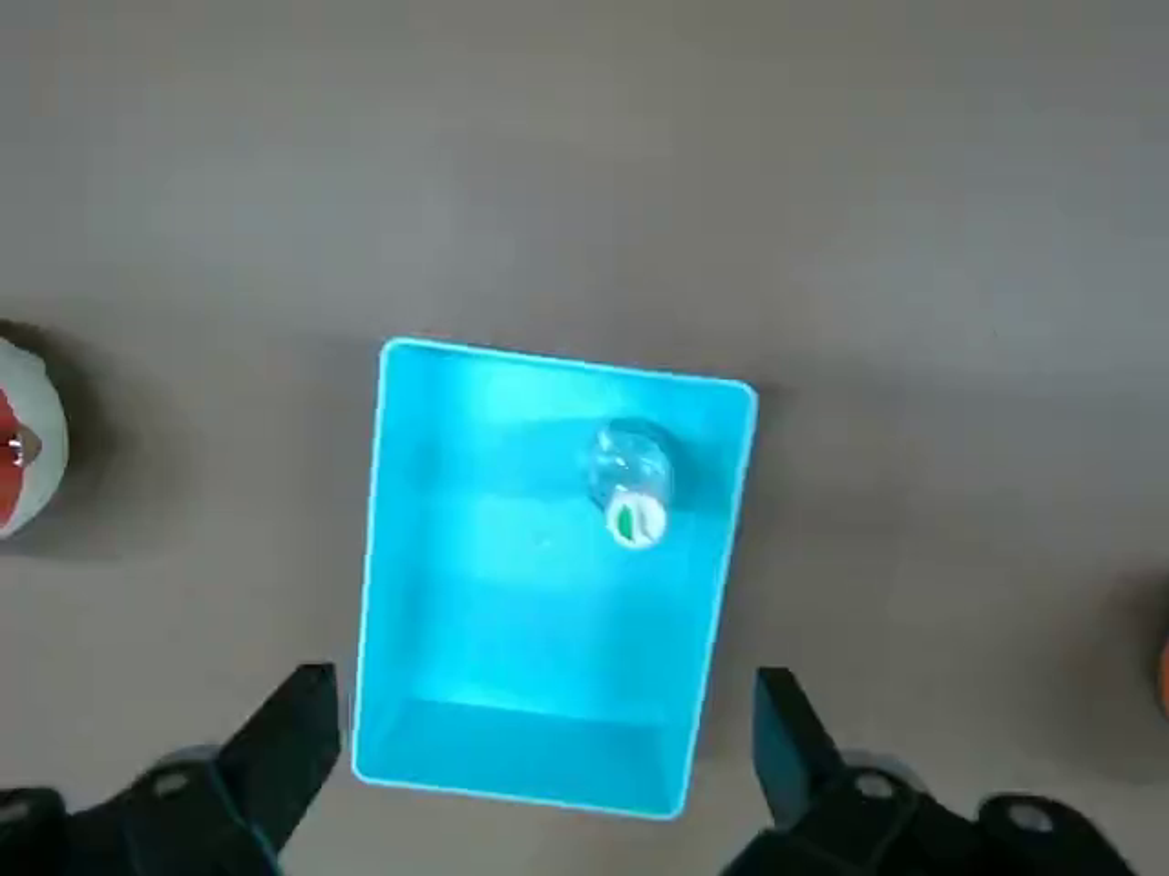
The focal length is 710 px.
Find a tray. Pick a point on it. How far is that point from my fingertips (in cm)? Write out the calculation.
Where the fingertips would meet: at (550, 677), depth ≈ 15.6 cm
Tray: at (411, 603), depth ≈ 57.5 cm
Ahead = object depth - fingertip depth = 57.5 - 15.6 = 41.9 cm
Right of the fingertips ≈ -13.4 cm
Down from the fingertips ≈ 7.5 cm
Distance = sqrt(ahead^2 + right^2 + down^2) = sqrt(41.9^2 + (-13.4)^2 + 7.5^2) = 44.6 cm
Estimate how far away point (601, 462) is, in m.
0.509
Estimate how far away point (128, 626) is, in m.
0.595
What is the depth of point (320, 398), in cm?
55.6
